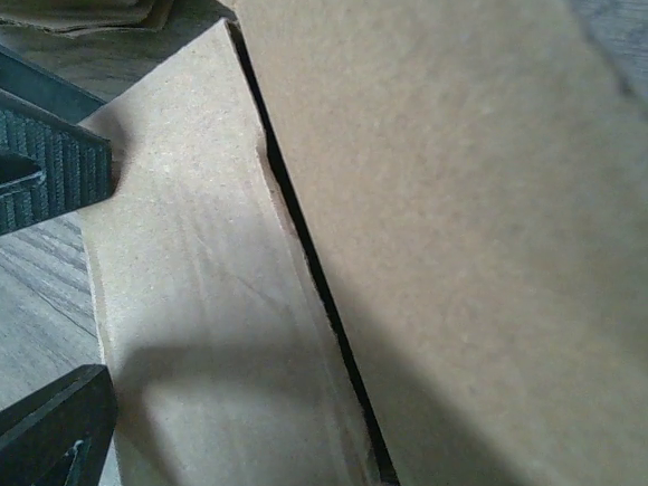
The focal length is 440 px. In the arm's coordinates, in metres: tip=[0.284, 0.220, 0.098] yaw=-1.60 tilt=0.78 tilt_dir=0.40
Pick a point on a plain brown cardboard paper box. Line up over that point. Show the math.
Plain brown cardboard paper box: at (463, 140)
Spot straight below the gripper: (295, 391)
Offset right in the image ≈ 0.039 m
Offset up in the image ≈ 0.036 m
Image right, in the arm's axes = (cos(yaw), sin(yaw)) = (cos(-1.60), sin(-1.60)) = (-0.029, -1.000)
Image up, in the arm's axes = (-sin(yaw), cos(yaw)) = (1.000, -0.029)
Move = offset right · image right + offset up · image up = 0.039 · (-0.029, -1.000) + 0.036 · (1.000, -0.029) = (0.035, -0.040) m
Target = tip + move = (0.284, 0.220) + (0.035, -0.040) = (0.319, 0.180) m
Distance to move = √(0.035² + (-0.040)²) = 0.053 m
Lined up to begin with (within 0.02 m)? 0.053 ≥ 0.02, so no
